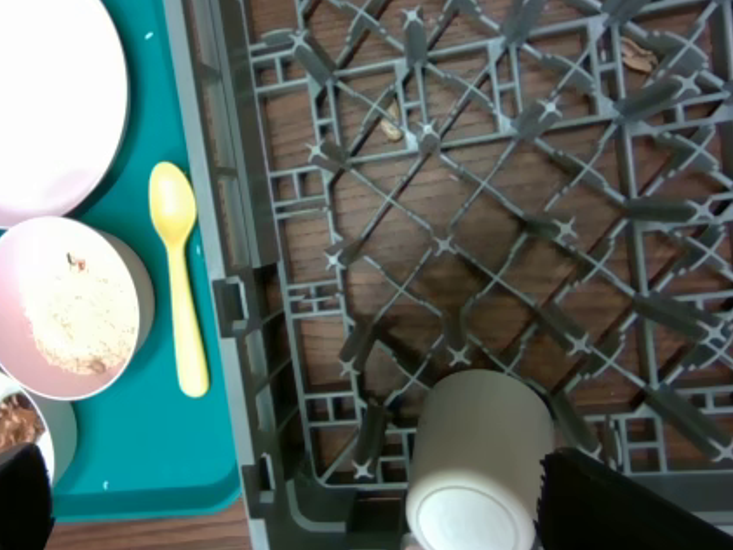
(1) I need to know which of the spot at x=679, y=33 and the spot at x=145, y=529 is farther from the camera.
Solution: The spot at x=145, y=529.
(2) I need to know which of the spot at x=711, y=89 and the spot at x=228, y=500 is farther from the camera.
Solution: The spot at x=228, y=500.
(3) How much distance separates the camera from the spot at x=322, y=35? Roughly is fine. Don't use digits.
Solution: Thirteen inches.
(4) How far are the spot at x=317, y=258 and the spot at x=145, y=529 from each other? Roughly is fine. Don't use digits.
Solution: Ten inches.
